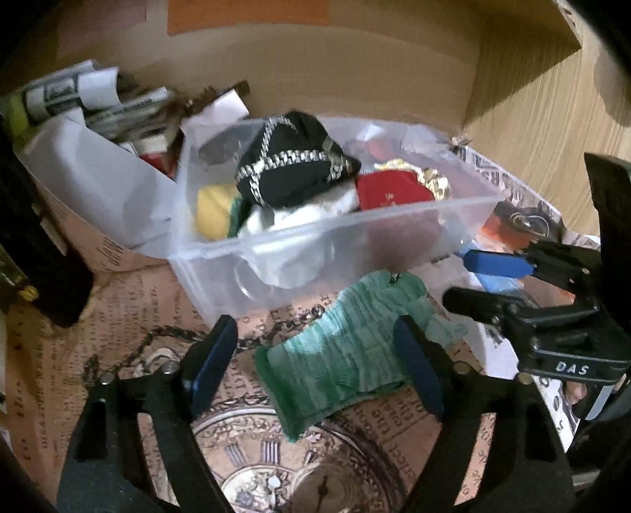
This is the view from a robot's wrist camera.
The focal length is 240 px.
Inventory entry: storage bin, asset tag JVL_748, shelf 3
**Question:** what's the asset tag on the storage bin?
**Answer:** The storage bin's asset tag is JVL_748.

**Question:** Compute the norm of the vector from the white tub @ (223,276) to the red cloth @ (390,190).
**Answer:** The white tub @ (223,276) and the red cloth @ (390,190) are 13.9cm apart.

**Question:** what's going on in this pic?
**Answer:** Robot grippers are positioned around a green cloth lying on a clock-print surface, in front of a see-through bin of small fabric items.

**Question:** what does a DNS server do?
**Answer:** It translates domain names into IP addresses so computers can find each other.

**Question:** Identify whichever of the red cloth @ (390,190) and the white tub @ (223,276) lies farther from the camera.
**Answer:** Depth comparison of the red cloth @ (390,190) and the white tub @ (223,276): the farther is the red cloth.

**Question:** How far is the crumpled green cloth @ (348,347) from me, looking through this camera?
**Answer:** The range from the camera to the crumpled green cloth @ (348,347) is 12.1cm.

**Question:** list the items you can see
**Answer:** A clear plastic bin with small cloth items in it, a crumpled green cloth, gripper fingers, a printed sheet with clock faces, and some papers.

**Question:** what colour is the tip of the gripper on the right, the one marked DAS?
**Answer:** Blue

